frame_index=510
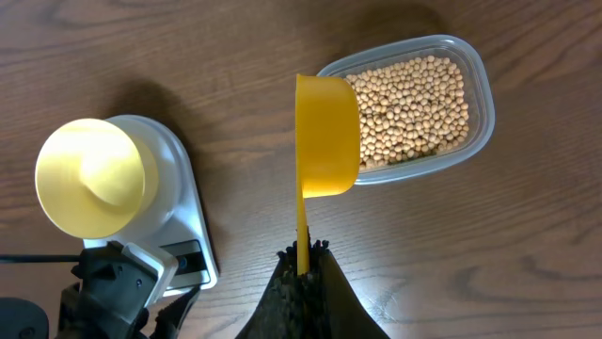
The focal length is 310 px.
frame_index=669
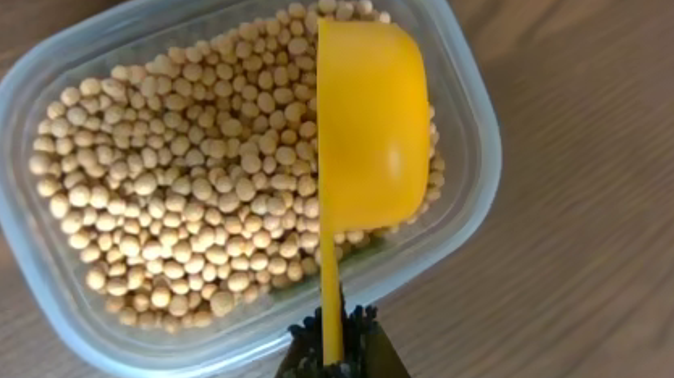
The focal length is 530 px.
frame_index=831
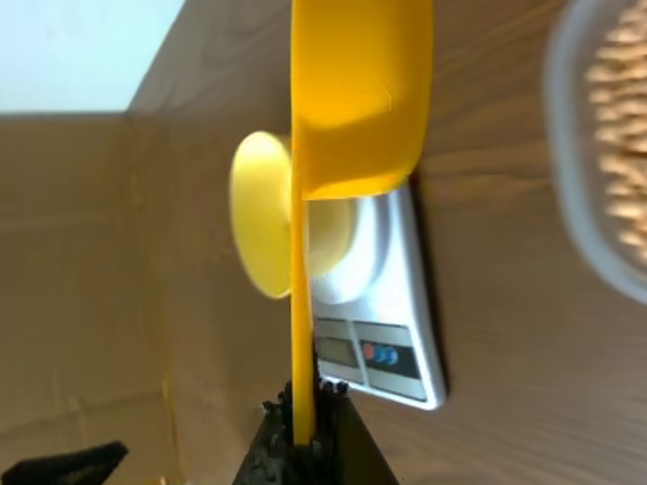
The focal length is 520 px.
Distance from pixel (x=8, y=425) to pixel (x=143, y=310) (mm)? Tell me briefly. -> 328 mm
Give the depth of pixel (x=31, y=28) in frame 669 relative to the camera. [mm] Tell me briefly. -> Around 218 mm.
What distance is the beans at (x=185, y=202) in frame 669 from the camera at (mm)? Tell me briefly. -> 177 mm.
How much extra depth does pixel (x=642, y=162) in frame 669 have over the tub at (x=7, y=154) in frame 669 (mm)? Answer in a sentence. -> Pixel (x=642, y=162) in frame 669 is farther by 137 mm.
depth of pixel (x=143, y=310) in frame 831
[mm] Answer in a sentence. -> It's 1075 mm away.
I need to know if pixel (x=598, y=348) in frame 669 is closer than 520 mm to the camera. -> Yes.
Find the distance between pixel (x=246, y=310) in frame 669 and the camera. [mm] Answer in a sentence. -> That's 180 mm.
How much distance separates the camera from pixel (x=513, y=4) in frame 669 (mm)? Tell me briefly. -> Close to 271 mm.
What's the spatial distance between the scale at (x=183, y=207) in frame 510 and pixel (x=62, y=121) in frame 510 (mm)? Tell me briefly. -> Just about 209 mm.
